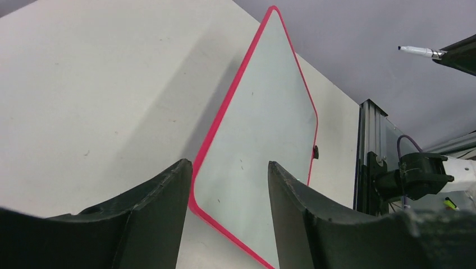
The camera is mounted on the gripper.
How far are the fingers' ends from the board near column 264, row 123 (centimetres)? 19.6 cm in a straight line.
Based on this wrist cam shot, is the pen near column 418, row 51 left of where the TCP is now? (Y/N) N.
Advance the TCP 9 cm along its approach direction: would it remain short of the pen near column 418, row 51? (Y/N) Y.
